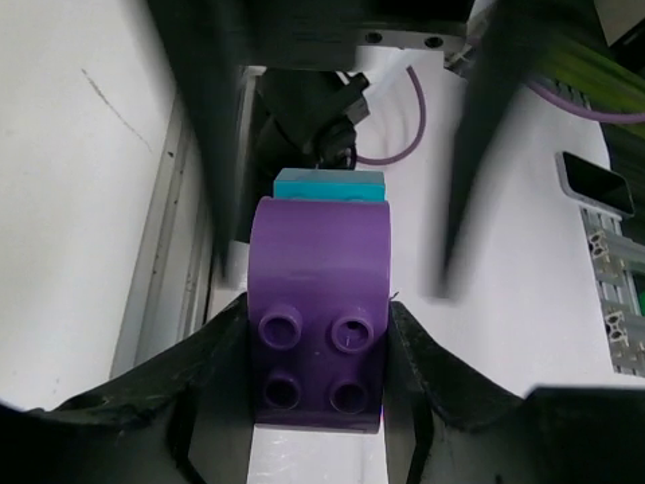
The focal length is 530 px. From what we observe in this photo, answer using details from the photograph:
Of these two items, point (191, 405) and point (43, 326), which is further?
point (43, 326)

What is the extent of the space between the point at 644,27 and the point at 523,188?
3.018m

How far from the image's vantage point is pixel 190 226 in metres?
0.478

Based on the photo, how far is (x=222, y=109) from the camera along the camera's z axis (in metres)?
0.133

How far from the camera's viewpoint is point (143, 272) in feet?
1.439

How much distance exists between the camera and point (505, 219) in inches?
26.24

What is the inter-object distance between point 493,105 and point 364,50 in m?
0.060

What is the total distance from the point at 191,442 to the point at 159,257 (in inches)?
15.49

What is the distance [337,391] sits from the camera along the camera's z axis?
12.7 centimetres

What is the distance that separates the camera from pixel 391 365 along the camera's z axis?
11.1 centimetres

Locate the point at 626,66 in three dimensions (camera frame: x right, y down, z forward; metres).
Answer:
(1.883, -1.085, 3.185)

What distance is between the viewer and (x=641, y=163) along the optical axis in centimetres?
272.5

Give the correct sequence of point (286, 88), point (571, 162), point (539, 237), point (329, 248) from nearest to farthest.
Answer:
point (329, 248), point (286, 88), point (539, 237), point (571, 162)

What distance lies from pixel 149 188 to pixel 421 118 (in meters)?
0.355

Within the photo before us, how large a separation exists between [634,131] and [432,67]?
104.98 inches

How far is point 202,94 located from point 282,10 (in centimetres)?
4.3

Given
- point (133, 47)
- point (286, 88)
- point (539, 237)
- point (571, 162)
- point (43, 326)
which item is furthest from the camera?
point (571, 162)

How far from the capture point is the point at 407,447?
0.269 ft

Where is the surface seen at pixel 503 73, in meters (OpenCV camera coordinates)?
(0.042, -0.039, 0.120)

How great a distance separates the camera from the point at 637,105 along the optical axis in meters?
2.977

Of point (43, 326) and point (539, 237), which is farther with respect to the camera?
point (539, 237)

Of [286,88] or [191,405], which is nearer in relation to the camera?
[191,405]

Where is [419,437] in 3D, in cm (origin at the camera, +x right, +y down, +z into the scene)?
(1.3, 2.6, 6.8)
